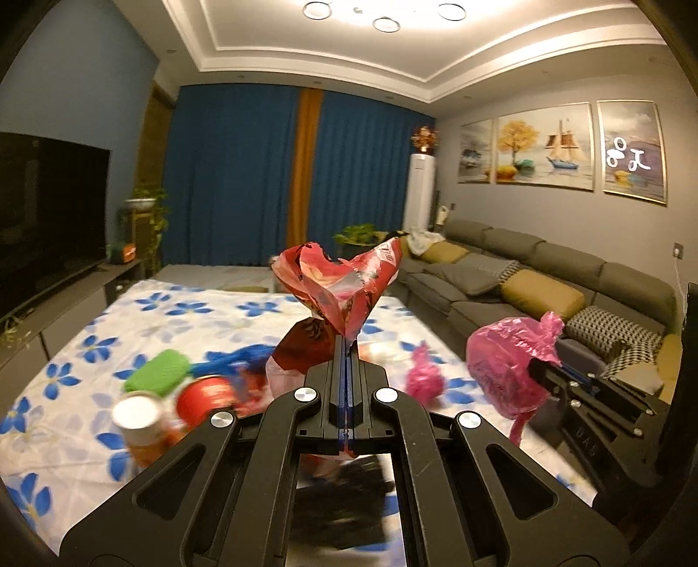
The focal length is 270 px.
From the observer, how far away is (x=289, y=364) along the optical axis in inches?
5.75

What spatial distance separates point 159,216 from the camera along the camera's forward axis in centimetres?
189.0

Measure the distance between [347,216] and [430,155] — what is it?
1.450 m

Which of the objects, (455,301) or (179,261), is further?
(179,261)

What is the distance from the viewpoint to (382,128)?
319.2cm

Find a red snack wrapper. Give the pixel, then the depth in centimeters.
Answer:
[338, 284], 14.2 centimeters

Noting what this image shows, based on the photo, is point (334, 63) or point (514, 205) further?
point (334, 63)

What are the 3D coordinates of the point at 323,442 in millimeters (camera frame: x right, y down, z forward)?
(-7, 48, 67)

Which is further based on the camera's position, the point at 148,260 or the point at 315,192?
the point at 315,192

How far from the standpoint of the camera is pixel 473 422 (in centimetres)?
6.5

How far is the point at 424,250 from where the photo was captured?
2.694 meters

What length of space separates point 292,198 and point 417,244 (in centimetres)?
161.6

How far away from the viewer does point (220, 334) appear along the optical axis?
1.528 ft

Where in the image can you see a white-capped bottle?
(135, 419)

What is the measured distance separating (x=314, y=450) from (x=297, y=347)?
0.081 meters

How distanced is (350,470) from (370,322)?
15.34 inches

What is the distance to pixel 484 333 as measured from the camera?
24.2cm

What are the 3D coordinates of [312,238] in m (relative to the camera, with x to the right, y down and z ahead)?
(-0.435, -0.510, 3.401)

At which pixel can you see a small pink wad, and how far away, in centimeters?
(425,375), 34.3 centimeters

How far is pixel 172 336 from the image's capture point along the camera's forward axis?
424mm
